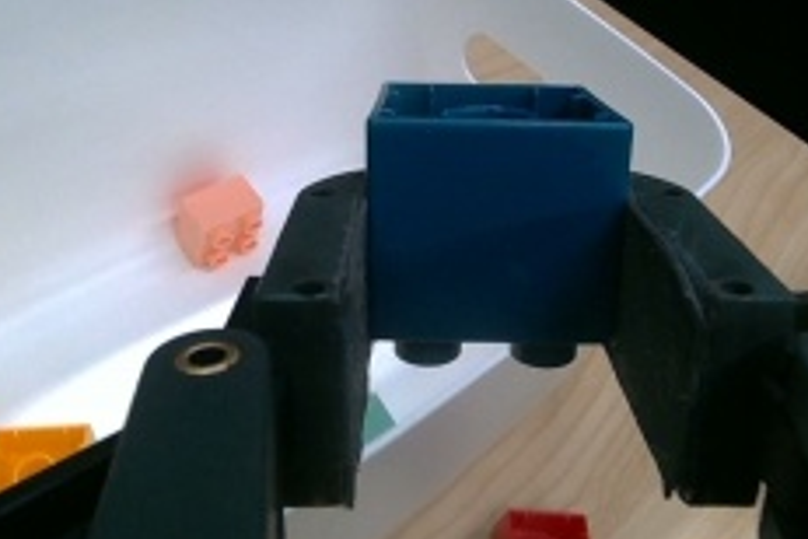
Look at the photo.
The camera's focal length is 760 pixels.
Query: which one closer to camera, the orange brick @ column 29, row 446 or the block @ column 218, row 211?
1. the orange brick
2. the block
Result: 1
